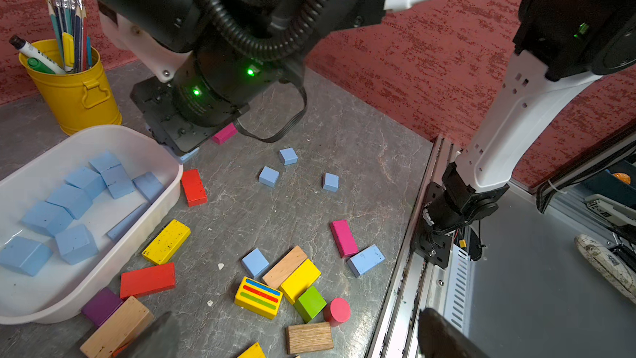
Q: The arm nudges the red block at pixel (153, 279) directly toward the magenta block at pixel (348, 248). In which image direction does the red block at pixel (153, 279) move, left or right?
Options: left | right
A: right
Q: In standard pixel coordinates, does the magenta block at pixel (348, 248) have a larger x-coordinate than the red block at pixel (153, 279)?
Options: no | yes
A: yes
